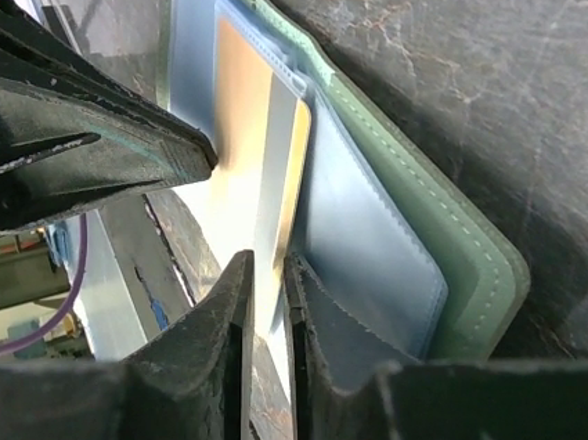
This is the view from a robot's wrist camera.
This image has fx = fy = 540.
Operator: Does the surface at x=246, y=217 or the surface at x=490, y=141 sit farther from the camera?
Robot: The surface at x=246, y=217.
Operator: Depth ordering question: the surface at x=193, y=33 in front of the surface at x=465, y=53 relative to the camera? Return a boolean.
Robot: False
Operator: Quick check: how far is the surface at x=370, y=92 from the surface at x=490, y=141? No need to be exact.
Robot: Approximately 3 cm.
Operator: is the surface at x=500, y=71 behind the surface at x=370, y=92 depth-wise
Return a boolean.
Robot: False
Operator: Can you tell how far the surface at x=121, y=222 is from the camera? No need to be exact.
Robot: Approximately 37 cm.
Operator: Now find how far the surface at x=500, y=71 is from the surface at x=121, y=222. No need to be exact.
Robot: Approximately 32 cm.
